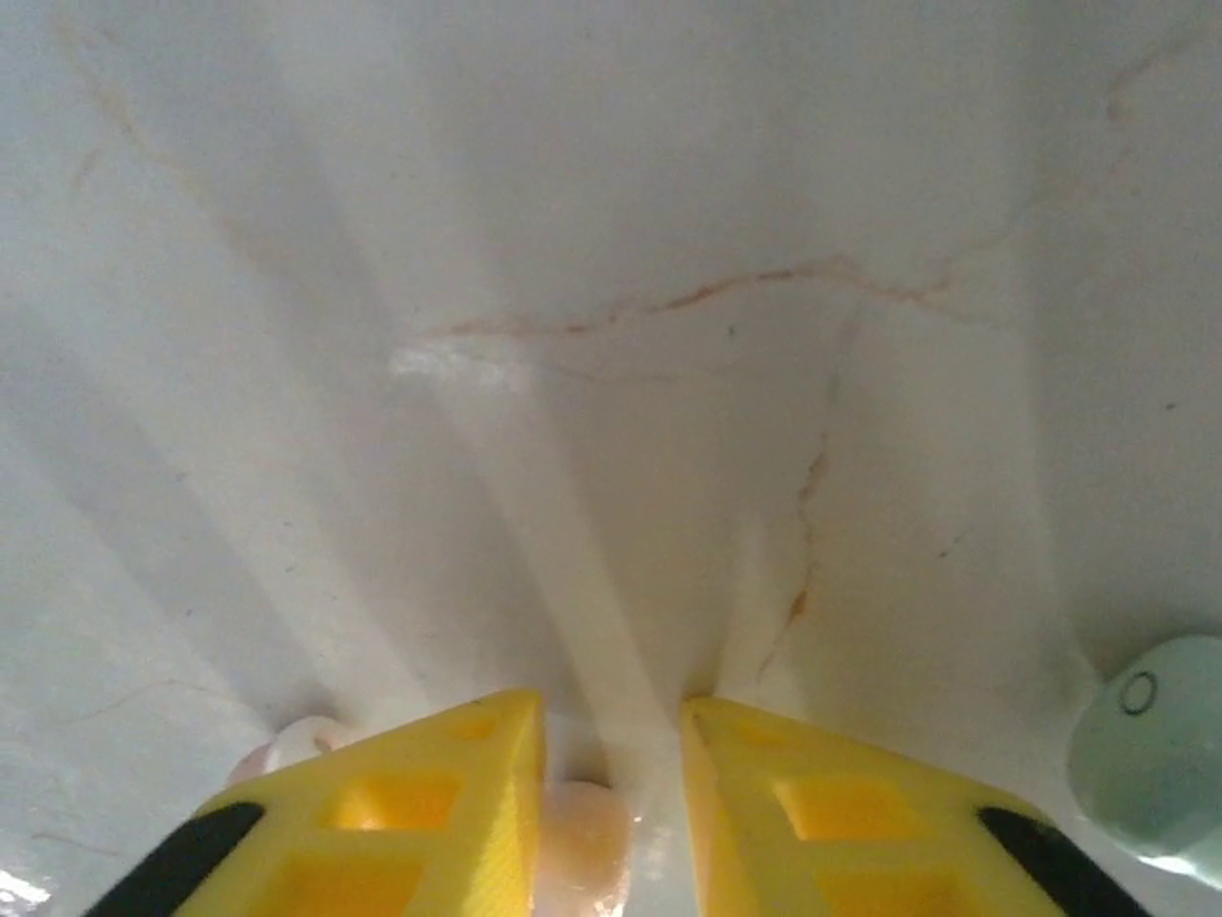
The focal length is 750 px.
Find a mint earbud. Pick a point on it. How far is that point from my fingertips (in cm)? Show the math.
Where the fingertips would meet: at (617, 727), depth ≈ 9.4 cm
Mint earbud: at (1156, 755), depth ≈ 6.2 cm
Ahead = object depth - fingertip depth = 6.2 - 9.4 = -3.2 cm
Right of the fingertips ≈ 4.4 cm
Down from the fingertips ≈ -0.9 cm
Distance = sqrt(ahead^2 + right^2 + down^2) = sqrt((-3.2)^2 + 4.4^2 + (-0.9)^2) = 5.5 cm
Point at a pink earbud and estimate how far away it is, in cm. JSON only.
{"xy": [585, 841], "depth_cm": 9.3}
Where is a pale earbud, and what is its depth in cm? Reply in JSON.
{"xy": [306, 736], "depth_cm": 10.9}
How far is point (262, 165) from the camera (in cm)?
6.7
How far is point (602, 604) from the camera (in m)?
0.084
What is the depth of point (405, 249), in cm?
6.7
